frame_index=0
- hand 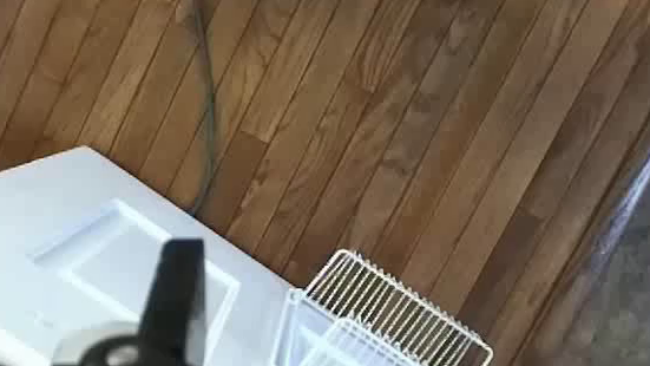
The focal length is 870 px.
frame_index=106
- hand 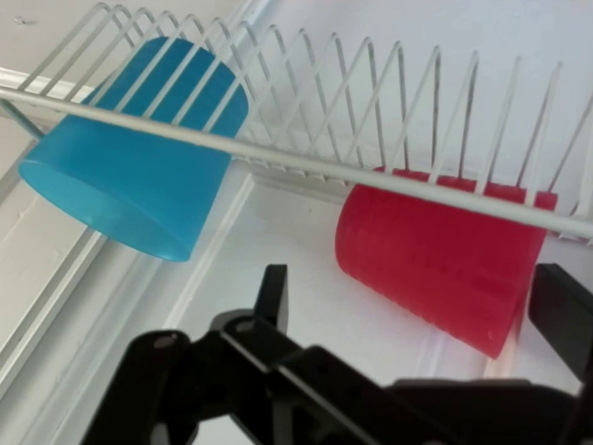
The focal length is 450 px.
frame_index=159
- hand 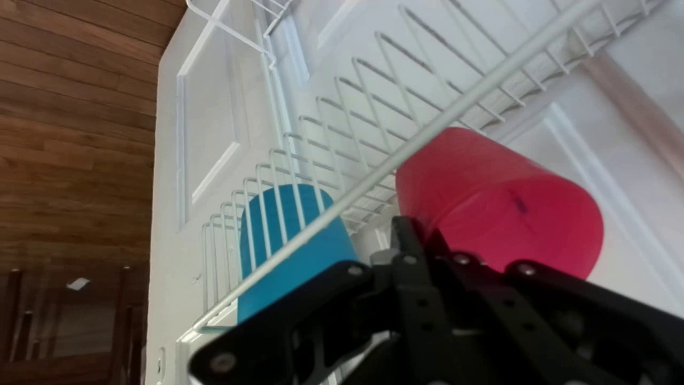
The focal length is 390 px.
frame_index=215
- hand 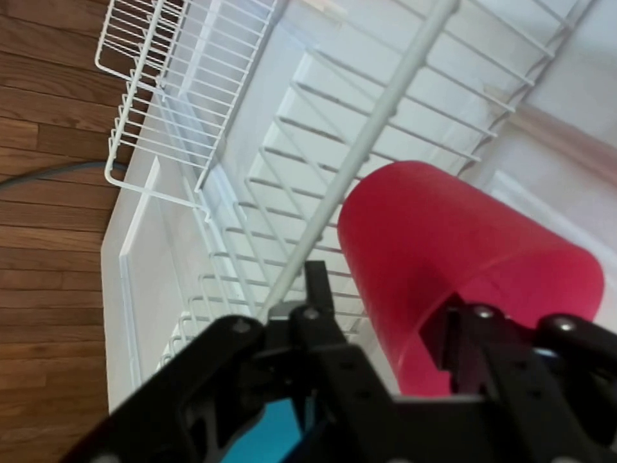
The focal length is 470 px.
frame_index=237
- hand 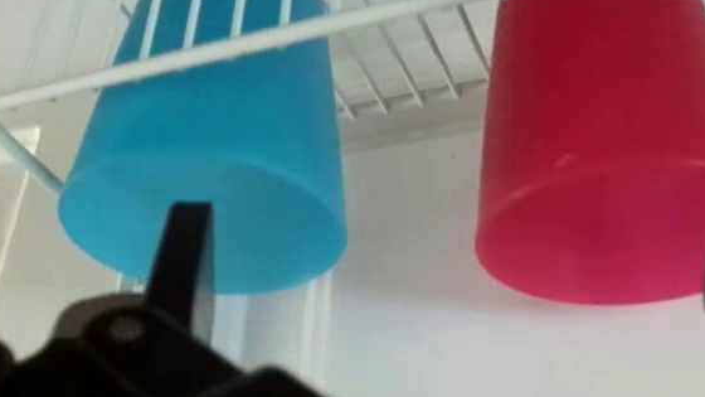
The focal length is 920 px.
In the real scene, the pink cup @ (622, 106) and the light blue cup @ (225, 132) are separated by ten centimetres, point to point.
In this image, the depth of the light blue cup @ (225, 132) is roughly twenty-three centimetres.
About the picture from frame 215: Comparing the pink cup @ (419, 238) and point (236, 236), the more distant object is point (236, 236).
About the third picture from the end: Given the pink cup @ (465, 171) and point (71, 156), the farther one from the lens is point (71, 156).
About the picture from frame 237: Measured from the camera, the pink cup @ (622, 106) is twenty-three centimetres away.
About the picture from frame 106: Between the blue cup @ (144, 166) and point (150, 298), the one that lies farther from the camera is point (150, 298).
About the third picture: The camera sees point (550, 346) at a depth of eight centimetres.
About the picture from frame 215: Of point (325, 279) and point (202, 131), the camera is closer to point (325, 279).
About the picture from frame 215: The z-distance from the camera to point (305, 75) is forty-two centimetres.
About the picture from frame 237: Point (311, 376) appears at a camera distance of thirty-one centimetres.
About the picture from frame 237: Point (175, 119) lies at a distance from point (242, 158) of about two centimetres.
